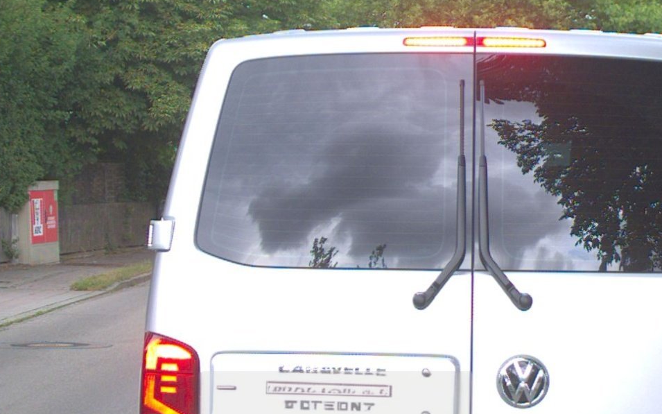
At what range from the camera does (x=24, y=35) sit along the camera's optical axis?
38712 mm

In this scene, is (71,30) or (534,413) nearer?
(534,413)

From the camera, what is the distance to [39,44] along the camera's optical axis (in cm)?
4084

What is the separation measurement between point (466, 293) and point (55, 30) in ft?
117

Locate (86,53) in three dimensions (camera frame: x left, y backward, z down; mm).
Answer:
(4512, -44062, -2816)

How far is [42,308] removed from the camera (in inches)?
1182

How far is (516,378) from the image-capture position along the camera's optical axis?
6.03m

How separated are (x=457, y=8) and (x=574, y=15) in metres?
3.94

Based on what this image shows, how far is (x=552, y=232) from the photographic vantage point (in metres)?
6.08

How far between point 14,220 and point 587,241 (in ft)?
121

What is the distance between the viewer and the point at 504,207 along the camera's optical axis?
20.3 ft

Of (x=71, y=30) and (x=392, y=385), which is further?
(x=71, y=30)

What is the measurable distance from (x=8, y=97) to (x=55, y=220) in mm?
4081

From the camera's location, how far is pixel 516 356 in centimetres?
607

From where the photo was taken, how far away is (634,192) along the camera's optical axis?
6.17 meters

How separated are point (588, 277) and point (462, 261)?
13.2 inches

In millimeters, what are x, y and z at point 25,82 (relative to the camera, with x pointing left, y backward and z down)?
(5334, -41727, -2148)

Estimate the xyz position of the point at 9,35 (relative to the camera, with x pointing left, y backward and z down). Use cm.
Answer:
(516, -3839, -273)

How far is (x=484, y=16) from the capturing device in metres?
78.6

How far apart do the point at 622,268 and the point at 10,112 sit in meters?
35.3
